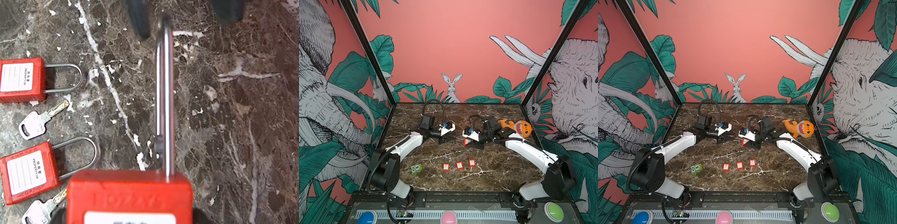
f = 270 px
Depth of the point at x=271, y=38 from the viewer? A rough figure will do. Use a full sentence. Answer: The camera sees the point at x=271, y=38 at a depth of 0.32 m.
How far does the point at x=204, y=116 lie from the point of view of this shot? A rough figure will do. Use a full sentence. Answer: From the viewpoint of this photo, the point at x=204, y=116 is 0.29 m away.
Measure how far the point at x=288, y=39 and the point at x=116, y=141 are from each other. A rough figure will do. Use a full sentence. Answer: The distance of the point at x=288, y=39 from the point at x=116, y=141 is about 0.23 m.
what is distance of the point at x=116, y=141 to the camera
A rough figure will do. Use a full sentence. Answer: The camera is separated from the point at x=116, y=141 by 0.28 m.
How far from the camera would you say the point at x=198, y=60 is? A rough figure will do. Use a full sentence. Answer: In this image, the depth of the point at x=198, y=60 is roughly 0.31 m.
